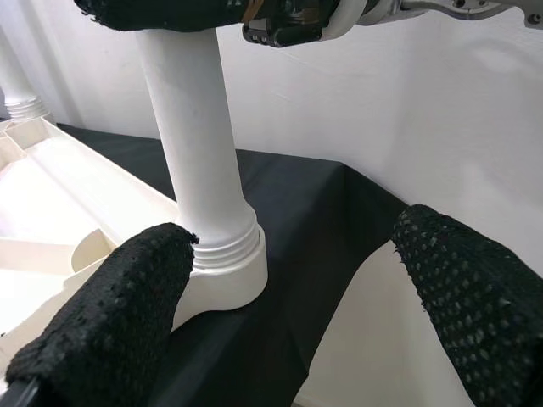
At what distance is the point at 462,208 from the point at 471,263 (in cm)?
31.1

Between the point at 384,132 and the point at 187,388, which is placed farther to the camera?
the point at 384,132

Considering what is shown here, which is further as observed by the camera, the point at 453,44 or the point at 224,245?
the point at 453,44

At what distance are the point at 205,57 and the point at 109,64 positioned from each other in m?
0.464

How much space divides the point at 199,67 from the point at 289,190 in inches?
8.13

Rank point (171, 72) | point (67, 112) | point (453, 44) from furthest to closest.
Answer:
1. point (67, 112)
2. point (453, 44)
3. point (171, 72)

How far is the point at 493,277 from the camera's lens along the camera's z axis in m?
0.065

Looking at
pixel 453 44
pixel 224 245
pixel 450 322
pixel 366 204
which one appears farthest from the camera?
pixel 366 204

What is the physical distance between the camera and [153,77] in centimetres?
17.2

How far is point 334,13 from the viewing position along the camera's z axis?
15.7cm

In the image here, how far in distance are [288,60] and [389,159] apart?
5.95 inches

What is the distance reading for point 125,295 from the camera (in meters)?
0.064

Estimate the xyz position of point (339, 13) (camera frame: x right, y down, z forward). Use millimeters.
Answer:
(29, -85, 156)

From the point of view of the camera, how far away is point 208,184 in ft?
0.668

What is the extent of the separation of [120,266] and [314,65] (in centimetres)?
33.9

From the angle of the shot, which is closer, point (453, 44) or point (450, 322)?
point (450, 322)

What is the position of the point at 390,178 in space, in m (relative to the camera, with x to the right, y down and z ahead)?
(0.124, -0.025, 0.374)

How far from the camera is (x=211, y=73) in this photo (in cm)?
17.8

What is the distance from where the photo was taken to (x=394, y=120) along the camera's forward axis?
34.4cm

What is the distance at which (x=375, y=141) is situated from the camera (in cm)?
36.4

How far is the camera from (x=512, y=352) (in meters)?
0.060

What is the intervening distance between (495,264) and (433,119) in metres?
0.288

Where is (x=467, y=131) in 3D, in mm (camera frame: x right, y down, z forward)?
(172, -63, 311)
